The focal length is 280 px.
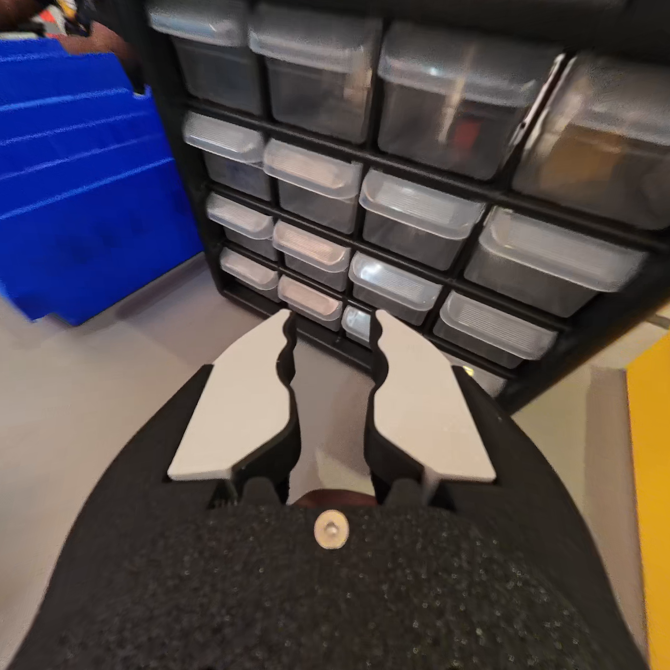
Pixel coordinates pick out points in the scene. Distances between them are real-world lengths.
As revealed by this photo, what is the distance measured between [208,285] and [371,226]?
20.6 cm

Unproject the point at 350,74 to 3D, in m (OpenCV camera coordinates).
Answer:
(0.006, -0.106, 0.114)

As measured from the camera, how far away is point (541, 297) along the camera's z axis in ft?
0.444

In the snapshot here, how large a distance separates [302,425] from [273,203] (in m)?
0.156

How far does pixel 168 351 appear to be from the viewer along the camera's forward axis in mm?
240

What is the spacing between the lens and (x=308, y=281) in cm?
21.3

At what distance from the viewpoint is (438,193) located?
0.126m

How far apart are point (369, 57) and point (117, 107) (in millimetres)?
421

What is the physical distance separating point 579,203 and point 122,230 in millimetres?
303

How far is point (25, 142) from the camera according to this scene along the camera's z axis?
30.0cm

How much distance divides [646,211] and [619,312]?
37mm

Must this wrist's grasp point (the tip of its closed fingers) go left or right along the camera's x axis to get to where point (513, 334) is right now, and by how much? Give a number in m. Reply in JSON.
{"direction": "right", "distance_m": 0.094}

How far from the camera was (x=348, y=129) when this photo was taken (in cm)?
13.0

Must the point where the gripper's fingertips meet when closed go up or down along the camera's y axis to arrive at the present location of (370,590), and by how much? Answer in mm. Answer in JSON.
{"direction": "down", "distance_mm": 48}

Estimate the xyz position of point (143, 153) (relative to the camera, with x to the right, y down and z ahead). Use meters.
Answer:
(-0.269, -0.256, 0.396)

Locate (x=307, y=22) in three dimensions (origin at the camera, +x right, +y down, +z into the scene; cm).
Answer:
(-1.0, -11.8, 10.6)

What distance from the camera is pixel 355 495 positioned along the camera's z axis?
7.19 inches

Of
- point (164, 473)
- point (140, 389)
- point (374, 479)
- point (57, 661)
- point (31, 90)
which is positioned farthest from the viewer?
point (31, 90)

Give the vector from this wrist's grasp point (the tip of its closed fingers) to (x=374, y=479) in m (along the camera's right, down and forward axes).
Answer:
(0.027, 0.107, 0.046)

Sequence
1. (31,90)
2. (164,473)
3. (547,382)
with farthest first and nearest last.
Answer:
1. (31,90)
2. (547,382)
3. (164,473)

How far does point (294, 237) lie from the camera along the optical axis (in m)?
0.183

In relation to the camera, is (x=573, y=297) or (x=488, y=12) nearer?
(x=488, y=12)

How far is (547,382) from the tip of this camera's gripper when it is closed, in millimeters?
119

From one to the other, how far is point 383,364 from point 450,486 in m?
0.042

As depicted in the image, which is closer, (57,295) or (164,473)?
(164,473)

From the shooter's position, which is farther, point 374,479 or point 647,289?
point 374,479

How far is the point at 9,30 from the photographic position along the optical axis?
701mm
